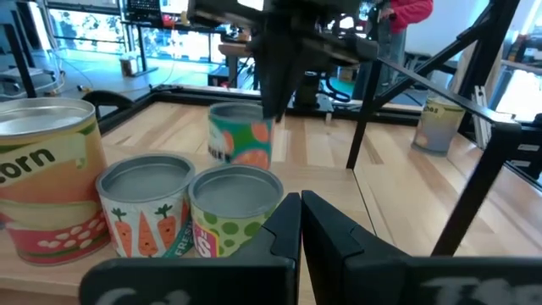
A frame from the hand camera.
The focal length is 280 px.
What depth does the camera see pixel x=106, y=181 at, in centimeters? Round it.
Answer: about 19 cm
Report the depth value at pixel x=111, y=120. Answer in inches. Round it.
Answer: about 20 in
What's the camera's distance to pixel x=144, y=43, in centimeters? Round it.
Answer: about 359 cm
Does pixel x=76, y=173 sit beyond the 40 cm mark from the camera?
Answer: no
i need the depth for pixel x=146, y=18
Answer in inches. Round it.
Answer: about 130 in
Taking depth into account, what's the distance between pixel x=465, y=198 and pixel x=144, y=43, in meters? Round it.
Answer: about 4.17 m
